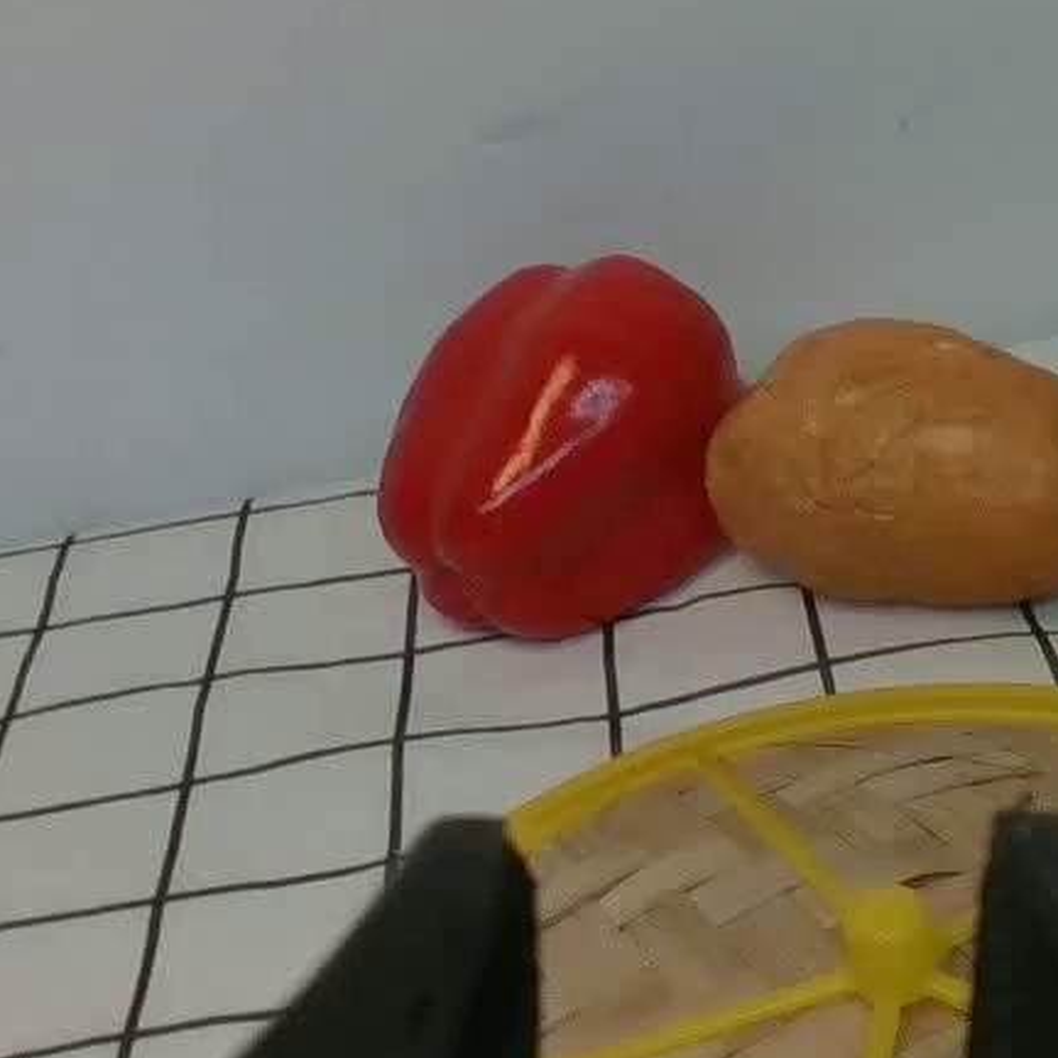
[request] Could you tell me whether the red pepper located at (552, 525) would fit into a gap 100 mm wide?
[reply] Yes
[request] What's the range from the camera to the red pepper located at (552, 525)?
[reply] Roughly 489 mm from the viewpoint.
